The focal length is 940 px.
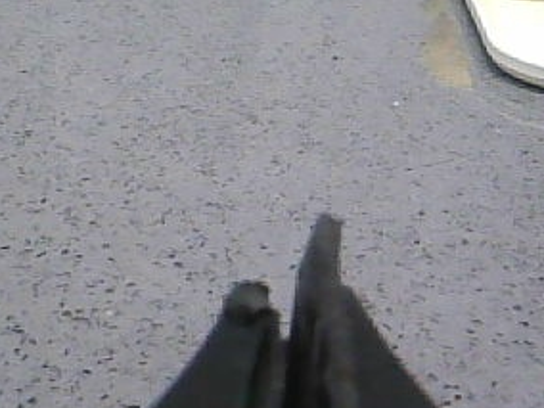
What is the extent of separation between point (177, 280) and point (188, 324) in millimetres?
21

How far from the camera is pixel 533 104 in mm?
423

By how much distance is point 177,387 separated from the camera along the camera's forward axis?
0.303 ft

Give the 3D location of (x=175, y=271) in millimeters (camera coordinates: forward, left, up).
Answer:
(274, 28, -19)

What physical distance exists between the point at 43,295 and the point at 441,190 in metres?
0.148

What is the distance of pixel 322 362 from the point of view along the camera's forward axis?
0.324 feet

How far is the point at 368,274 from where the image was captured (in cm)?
28.3

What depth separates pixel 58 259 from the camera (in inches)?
10.73

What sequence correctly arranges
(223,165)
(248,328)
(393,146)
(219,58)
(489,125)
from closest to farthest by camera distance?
(248,328) < (223,165) < (393,146) < (489,125) < (219,58)

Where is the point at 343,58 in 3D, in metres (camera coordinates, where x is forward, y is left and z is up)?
(0.446, -0.035, 0.070)

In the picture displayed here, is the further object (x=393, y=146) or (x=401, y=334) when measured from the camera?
(x=393, y=146)

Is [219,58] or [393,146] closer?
[393,146]

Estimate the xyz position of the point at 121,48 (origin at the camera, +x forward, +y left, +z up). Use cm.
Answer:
(42.3, 6.8, 7.0)

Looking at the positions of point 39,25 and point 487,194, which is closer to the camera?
point 487,194

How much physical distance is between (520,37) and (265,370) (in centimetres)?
44.0

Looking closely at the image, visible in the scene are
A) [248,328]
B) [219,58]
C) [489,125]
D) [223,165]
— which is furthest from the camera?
[219,58]

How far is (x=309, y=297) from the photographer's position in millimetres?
115

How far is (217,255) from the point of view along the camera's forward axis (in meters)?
0.284

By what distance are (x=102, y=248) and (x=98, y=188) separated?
1.40 inches

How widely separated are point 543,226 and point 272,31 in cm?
19.8

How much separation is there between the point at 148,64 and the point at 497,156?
0.510 ft

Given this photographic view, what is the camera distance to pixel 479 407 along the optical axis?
0.237 m

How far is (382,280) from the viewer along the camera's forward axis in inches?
11.11
